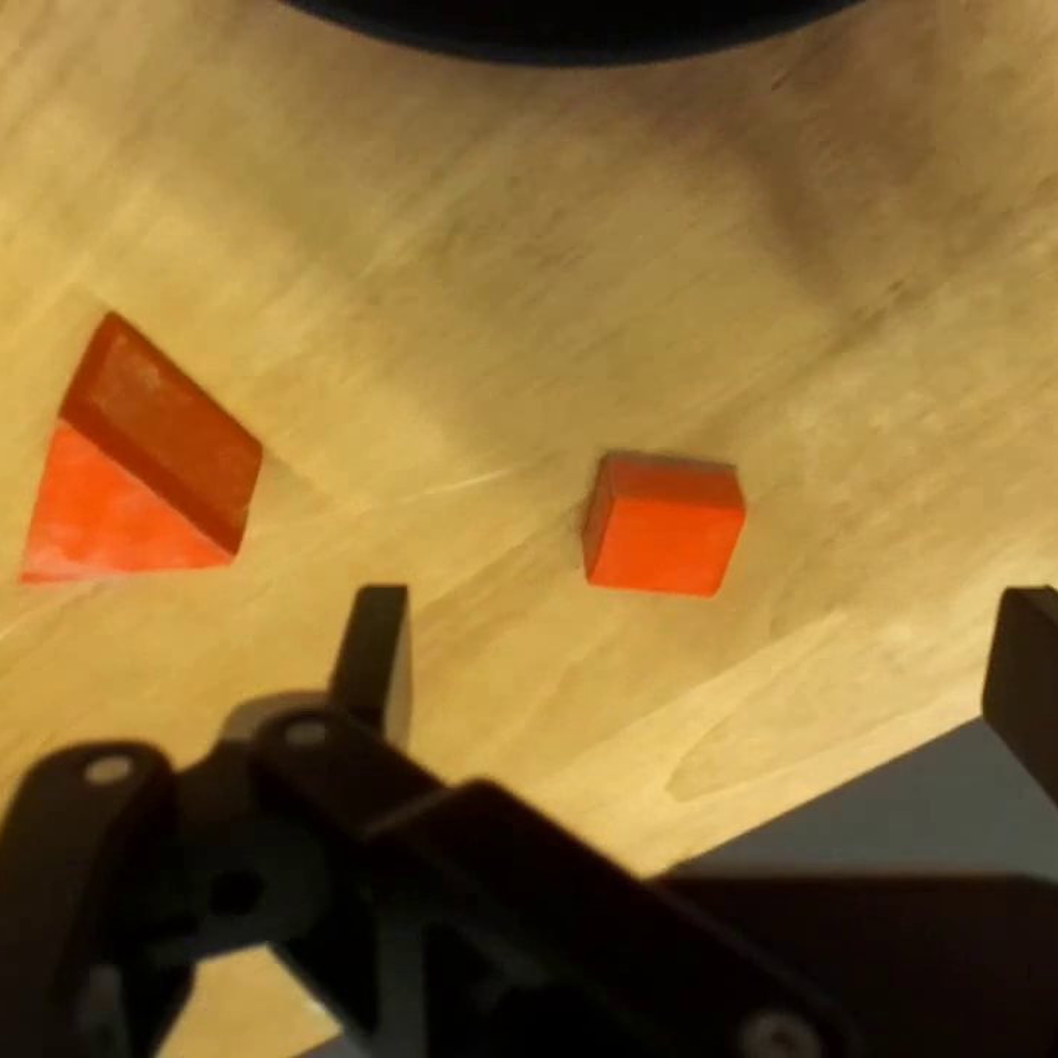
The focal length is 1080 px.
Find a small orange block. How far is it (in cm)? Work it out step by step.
Location: (663, 531)
Edge pixels: (656, 592), (671, 456)
Size in the image = sqrt((671 - 656)**2 + (592 - 456)**2) = 137 px
Physical size ~ 3.3 cm
Depth = focal length * physical size / size in the image = 1080 * 3.3 / 137 = 26.0 cm
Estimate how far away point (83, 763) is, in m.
0.105
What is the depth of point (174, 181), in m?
0.210
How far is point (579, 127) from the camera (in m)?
0.207
